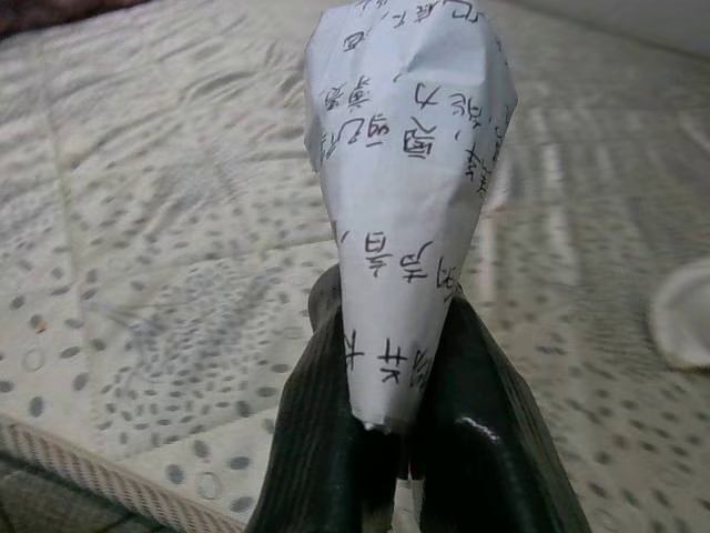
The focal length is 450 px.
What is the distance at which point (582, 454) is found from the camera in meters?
0.215

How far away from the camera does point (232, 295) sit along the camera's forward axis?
245mm

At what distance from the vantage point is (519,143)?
48.4cm

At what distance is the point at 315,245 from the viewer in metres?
0.289

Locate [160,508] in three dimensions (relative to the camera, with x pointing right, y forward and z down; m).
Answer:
(-0.070, 0.164, 0.089)

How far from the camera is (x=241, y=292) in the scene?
9.74 inches

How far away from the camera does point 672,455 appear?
0.225 m

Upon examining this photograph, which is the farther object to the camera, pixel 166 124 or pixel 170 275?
pixel 166 124

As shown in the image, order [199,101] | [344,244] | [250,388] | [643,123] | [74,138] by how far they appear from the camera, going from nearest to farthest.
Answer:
[344,244]
[250,388]
[74,138]
[199,101]
[643,123]

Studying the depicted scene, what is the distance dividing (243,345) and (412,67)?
0.183m

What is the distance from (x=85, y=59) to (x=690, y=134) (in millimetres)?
760

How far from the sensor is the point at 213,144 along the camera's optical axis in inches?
13.94

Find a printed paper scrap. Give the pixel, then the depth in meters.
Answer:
[405, 200], 0.059 meters

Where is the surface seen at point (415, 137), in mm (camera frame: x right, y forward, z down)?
(8, 61, -17)

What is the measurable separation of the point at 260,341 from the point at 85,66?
34.8cm

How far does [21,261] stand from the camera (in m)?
0.236

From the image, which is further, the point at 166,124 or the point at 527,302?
the point at 166,124

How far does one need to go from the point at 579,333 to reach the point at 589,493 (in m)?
0.103
